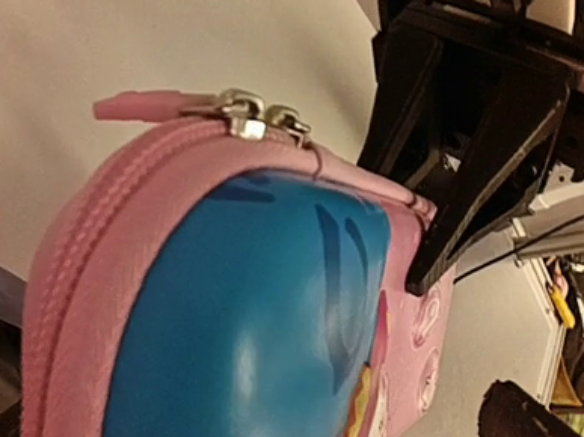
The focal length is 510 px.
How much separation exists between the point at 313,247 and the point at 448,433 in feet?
2.05

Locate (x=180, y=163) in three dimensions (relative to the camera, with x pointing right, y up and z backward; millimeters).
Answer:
(-15, 7, -66)

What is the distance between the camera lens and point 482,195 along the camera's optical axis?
15.4 centimetres

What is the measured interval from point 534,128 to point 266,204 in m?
0.12

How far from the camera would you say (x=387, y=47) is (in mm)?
174

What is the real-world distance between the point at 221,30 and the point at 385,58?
12.65 inches

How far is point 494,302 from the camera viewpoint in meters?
0.73

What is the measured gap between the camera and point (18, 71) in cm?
31.8

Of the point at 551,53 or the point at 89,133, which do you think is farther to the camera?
the point at 89,133

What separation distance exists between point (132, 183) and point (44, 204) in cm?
30.1

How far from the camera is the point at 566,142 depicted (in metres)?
0.18

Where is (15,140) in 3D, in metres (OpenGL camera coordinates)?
(-0.188, 0.049, -0.313)

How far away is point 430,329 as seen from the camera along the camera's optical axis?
0.622ft

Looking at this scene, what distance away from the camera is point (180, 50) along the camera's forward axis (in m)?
0.42

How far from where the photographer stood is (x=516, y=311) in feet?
2.57

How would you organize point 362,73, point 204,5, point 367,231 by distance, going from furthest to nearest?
1. point 362,73
2. point 204,5
3. point 367,231

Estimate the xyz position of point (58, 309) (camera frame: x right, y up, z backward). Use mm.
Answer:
(-27, -11, -55)

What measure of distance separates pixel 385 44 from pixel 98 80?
26.5cm

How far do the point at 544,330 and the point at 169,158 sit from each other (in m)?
0.95

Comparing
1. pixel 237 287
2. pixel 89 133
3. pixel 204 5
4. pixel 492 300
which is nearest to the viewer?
pixel 237 287

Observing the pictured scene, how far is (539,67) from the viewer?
15.3 centimetres

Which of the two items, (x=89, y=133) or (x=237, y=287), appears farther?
(x=89, y=133)

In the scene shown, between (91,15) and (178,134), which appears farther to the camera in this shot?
(91,15)
